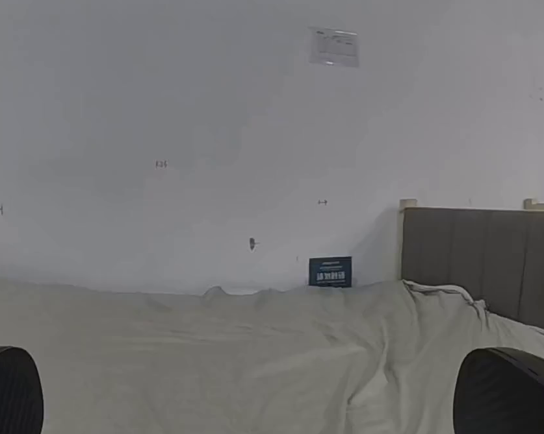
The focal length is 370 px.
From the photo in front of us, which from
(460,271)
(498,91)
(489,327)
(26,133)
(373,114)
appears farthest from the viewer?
(498,91)

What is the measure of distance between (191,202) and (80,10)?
0.894 m

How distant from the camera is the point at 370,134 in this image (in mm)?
1442

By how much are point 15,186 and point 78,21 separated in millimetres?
690

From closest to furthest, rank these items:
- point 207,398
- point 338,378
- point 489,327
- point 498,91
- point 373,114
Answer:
point 207,398 < point 338,378 < point 489,327 < point 373,114 < point 498,91

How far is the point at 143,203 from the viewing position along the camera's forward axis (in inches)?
49.93

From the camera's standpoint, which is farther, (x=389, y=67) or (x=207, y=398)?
(x=389, y=67)

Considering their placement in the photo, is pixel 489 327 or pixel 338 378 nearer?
pixel 338 378

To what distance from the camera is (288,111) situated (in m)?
1.366

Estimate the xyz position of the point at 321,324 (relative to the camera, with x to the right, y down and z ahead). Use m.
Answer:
(0.129, 0.278, 0.931)

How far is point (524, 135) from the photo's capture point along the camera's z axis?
163.8 cm

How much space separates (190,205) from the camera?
1305mm

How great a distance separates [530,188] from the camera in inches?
65.35

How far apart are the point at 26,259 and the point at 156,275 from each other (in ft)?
1.664

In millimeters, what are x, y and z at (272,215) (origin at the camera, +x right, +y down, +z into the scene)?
(3, -4, 1373)

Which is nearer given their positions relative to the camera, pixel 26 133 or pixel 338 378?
pixel 338 378

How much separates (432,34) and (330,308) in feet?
4.331

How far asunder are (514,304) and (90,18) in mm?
1690

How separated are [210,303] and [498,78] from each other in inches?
67.89

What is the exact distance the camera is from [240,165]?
133.8cm

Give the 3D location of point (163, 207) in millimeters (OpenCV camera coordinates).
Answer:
(-388, -30, 1284)

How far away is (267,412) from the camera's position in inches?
21.39

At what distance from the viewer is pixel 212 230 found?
1.328 meters
